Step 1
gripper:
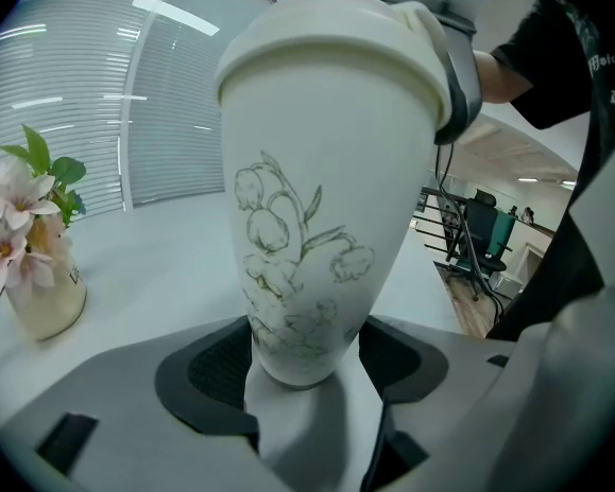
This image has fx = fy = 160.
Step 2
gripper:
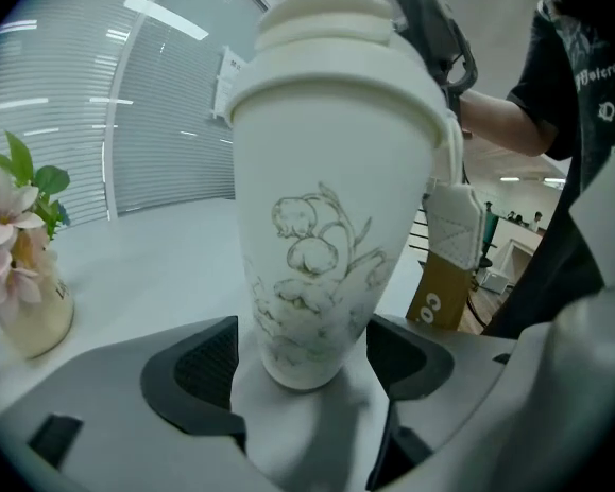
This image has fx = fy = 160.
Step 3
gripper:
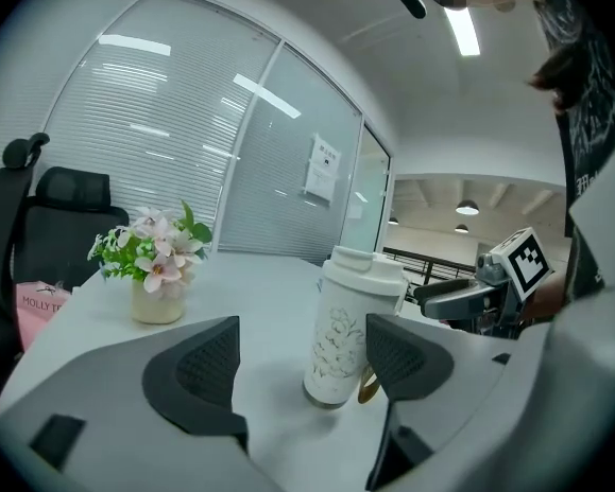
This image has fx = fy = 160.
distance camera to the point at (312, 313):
41 centimetres
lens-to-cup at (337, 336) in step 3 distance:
14 centimetres
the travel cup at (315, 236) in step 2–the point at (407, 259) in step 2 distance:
42 centimetres
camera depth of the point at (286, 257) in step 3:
116 centimetres
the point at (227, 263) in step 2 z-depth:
27 centimetres
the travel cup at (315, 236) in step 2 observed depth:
4 centimetres
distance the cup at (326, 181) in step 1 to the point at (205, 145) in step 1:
101 centimetres
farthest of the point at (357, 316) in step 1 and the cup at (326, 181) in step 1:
the point at (357, 316) in step 1
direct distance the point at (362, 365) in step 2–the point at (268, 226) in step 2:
16 centimetres
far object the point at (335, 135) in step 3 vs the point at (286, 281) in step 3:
the point at (335, 135) in step 3
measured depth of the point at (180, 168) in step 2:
64 centimetres
